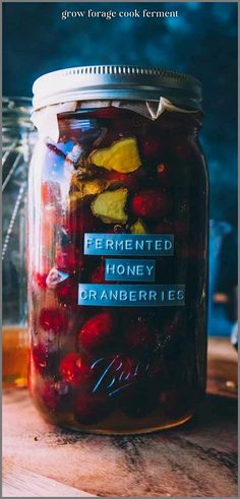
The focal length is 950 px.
### For the log: distance between the glass mason jar at pixel (x=117, y=249) and the jar label at pixel (x=131, y=295)?
Approx. 24 mm.

### What's the depth of the metal jar lid at pixel (x=116, y=84) in this frame?
Approx. 479 mm.

### Distance of the jar label at pixel (x=131, y=295) from the lens?
Approx. 474 mm.

### what is distance between the point at (x=206, y=33) and the red cranberry at pixel (x=151, y=204)
Approx. 132 mm.

### How far away does the red cranberry at pixel (x=151, y=204) sit from the point where this was shot?
Approx. 474 mm.

### Compute the depth of the glass mason jar at pixel (x=117, y=249) in camera coordinates.
Approx. 471 mm.

### The point at (x=49, y=143) — depth?
Approx. 500 mm.

### Compare the point at (x=206, y=33) with the point at (x=141, y=146): which one is closer to the camera?
The point at (x=141, y=146).

